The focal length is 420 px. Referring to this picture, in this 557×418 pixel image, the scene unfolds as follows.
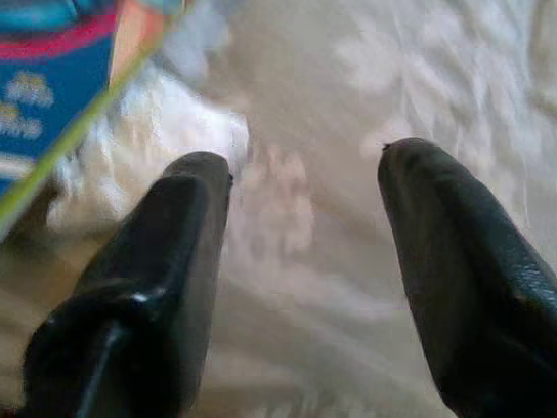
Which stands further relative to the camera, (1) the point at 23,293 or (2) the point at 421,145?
(1) the point at 23,293

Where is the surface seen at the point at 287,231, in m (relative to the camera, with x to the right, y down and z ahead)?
(0.003, 0.008, 0.142)

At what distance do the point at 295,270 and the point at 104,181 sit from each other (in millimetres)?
66

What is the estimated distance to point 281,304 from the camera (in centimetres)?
13.6

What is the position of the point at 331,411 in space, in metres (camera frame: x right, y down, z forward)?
(0.019, 0.072, 0.148)

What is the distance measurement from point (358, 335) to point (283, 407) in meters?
0.035

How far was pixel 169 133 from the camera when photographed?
11.8cm

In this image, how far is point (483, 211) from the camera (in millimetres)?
64

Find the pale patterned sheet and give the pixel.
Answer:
(457, 61)

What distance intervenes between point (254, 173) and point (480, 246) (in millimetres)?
94

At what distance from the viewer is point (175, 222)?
0.230ft

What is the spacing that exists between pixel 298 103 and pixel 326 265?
65 millimetres

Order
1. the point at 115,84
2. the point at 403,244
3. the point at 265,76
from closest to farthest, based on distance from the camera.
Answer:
1. the point at 403,244
2. the point at 115,84
3. the point at 265,76

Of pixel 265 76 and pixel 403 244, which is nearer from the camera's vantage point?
pixel 403 244

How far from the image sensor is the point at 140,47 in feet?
0.369

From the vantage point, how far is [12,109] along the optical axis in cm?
10.0

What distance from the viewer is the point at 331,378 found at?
146mm

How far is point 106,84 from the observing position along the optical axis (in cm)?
10.7
